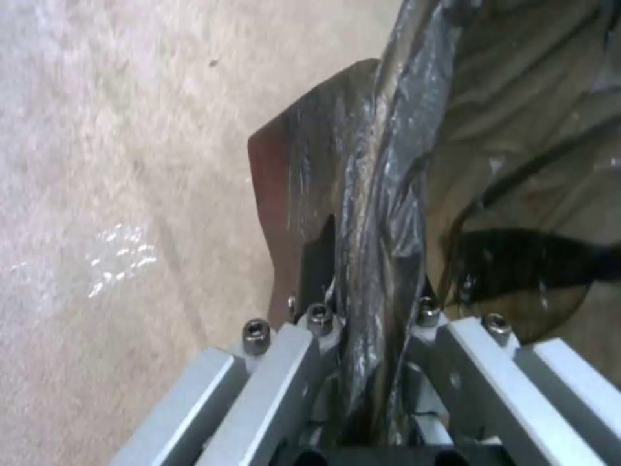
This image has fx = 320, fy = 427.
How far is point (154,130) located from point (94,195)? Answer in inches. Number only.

3.2

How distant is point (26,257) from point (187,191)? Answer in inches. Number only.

5.7

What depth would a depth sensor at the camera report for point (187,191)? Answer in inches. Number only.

13.6

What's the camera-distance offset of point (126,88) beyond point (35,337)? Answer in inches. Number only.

3.0

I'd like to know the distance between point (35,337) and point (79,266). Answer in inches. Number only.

2.1

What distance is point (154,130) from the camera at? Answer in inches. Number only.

13.7

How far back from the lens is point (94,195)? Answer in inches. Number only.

12.2

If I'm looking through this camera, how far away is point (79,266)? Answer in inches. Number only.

11.5

